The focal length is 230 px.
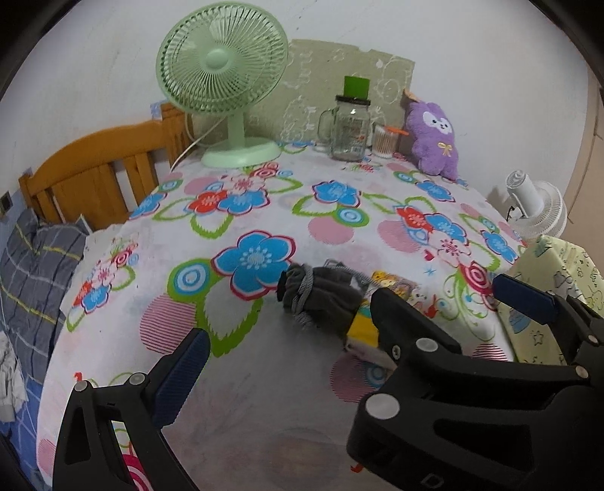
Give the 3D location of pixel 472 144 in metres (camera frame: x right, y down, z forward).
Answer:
(0.534, -0.378, 0.520)

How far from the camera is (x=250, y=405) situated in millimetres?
130

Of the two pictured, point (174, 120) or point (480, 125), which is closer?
point (174, 120)

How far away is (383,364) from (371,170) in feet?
1.263

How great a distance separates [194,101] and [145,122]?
0.963ft

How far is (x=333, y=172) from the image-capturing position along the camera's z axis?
396 mm

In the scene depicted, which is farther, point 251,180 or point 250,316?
point 251,180

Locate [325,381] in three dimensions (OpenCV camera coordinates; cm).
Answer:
(1.4, 8.0, 14.5)

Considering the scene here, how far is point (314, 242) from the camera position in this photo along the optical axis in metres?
0.249

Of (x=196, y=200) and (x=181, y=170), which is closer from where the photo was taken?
(x=196, y=200)

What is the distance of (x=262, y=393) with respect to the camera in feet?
0.447

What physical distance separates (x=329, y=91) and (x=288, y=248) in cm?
45.8

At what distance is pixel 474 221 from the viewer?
32.1cm

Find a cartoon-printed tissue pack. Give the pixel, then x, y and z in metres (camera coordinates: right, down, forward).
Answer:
[363,328], at (0.040, 0.044, 0.150)

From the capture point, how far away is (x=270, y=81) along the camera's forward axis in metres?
0.285

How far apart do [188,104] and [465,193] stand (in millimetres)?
568

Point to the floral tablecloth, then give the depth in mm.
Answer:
(264, 234), 255 mm

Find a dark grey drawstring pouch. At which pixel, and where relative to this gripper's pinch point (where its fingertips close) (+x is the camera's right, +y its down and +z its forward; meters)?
[321, 298], offset (0.012, -0.011, 0.026)

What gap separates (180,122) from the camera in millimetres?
424

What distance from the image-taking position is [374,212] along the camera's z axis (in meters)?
0.304
